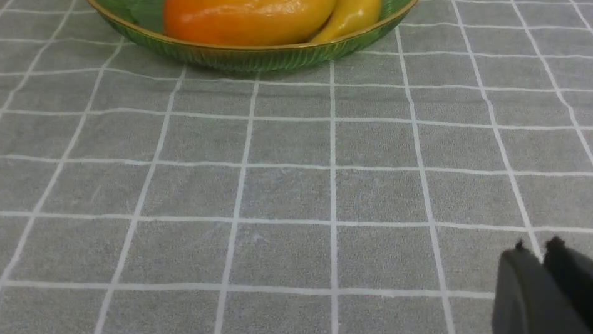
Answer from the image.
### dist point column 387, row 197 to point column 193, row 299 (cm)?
approximately 11.0 centimeters

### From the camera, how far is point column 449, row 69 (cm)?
approximately 37.9 centimeters

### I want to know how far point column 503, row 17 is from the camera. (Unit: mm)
approximately 430 millimeters

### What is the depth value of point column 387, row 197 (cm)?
approximately 29.4 centimeters

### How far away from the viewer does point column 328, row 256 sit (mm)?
approximately 266 millimeters

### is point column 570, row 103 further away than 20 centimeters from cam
yes

